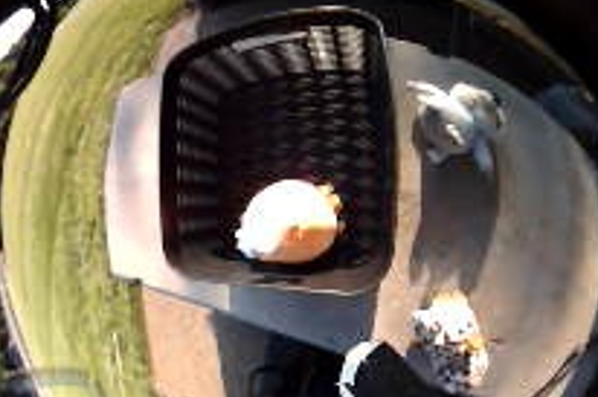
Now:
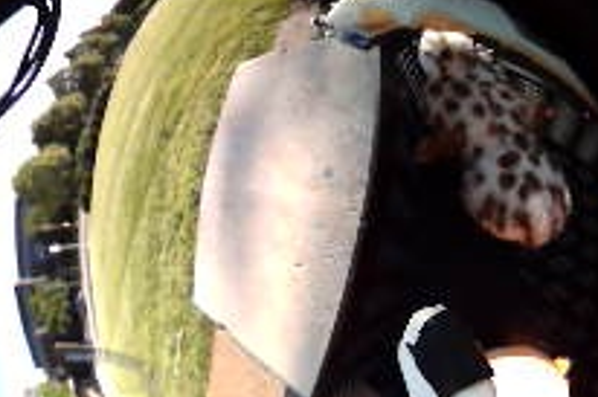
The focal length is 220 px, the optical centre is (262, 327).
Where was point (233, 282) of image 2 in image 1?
[135, 239]
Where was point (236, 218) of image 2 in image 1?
[129, 195]
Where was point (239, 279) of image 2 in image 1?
[138, 235]
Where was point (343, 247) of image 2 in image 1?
hidden
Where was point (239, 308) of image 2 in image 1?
[142, 256]
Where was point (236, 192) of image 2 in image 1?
[127, 178]
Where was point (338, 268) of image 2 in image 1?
hidden
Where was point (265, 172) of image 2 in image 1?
[142, 159]
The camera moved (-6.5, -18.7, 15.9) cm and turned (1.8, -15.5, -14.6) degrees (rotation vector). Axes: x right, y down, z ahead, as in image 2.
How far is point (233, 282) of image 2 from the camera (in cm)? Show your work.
Match in image 1: (135, 239)
Lens distortion: too large to triangulate
Depth by eye ≈ 42.1 cm
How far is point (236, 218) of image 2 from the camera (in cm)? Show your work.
Match in image 1: (129, 195)
Lens distortion: too large to triangulate
Depth by eye ≈ 37.0 cm
